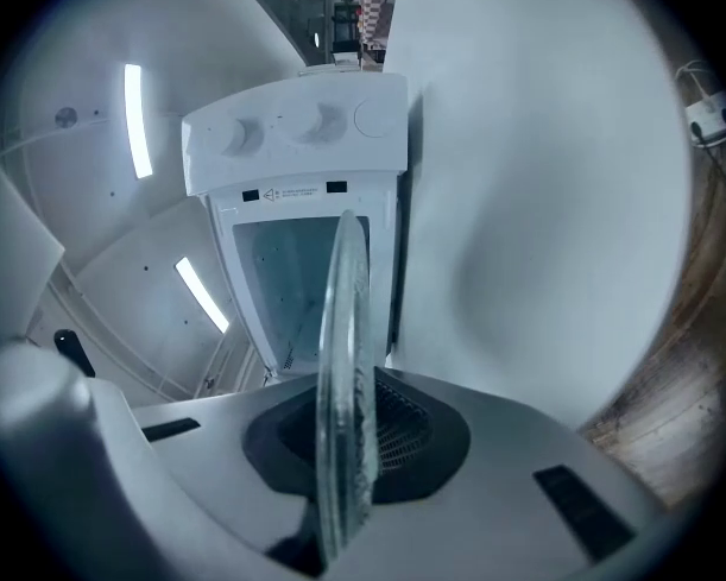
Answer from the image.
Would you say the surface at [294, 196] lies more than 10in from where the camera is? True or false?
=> false
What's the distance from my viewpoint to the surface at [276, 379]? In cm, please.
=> 31.2cm from the camera.
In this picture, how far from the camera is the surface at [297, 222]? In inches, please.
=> Its depth is about 16.4in.
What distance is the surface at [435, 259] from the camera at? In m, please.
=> The surface at [435, 259] sits about 0.138m away.
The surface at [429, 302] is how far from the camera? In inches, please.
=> Depth: 6.2in.
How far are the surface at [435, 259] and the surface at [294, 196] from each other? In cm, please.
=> approx 15.8cm
